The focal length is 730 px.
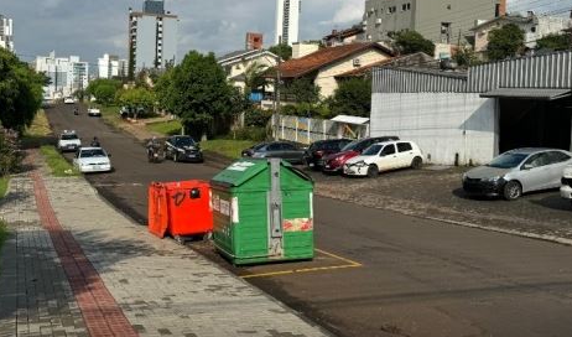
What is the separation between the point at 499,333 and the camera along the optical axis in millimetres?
7479

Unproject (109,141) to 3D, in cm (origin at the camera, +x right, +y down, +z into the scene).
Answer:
(-1489, -225, 6181)

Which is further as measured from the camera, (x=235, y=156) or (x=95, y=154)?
(x=235, y=156)

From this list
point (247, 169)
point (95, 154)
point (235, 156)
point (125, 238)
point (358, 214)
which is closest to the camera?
point (247, 169)

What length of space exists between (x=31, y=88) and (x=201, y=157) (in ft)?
70.8

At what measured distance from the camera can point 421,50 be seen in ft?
218

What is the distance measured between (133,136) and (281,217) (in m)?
59.9

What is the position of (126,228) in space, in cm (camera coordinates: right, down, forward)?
(-348, 131, 1604)

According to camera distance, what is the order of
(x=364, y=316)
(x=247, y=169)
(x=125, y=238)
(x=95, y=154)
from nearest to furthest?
(x=364, y=316) → (x=247, y=169) → (x=125, y=238) → (x=95, y=154)

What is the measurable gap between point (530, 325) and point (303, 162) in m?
27.9

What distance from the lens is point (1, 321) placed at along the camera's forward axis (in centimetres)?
742

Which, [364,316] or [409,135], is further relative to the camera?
[409,135]

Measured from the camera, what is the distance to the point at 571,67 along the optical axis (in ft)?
83.3

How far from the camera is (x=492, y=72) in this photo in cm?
3002

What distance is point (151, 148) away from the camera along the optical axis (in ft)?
141

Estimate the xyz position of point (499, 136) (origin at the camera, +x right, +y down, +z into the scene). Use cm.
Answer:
(911, -135, 3105)

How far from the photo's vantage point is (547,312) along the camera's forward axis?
833 centimetres

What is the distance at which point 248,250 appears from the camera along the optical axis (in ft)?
36.3

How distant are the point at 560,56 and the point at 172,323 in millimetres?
22369

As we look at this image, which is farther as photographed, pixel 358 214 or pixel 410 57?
pixel 410 57

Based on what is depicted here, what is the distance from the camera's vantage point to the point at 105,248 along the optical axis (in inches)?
509

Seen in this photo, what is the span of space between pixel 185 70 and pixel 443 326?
46746 mm

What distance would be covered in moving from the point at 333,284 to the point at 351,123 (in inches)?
1246
